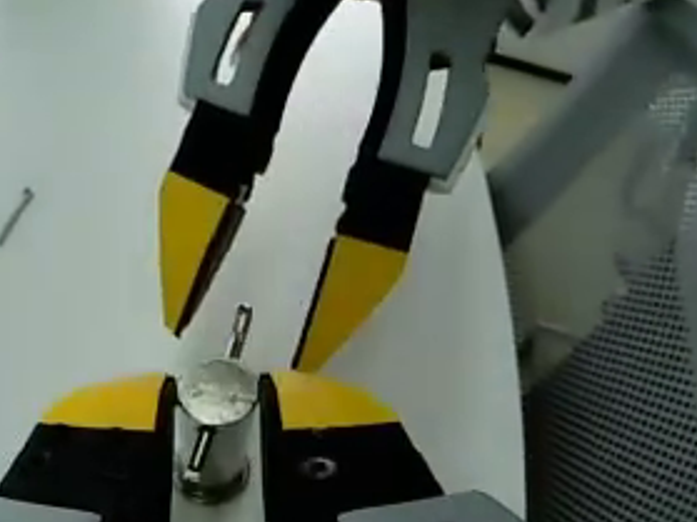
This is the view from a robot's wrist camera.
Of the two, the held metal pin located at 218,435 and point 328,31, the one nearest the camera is the held metal pin located at 218,435.
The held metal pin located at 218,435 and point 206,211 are 2.4 inches apart.
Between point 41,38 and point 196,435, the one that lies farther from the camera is point 41,38.
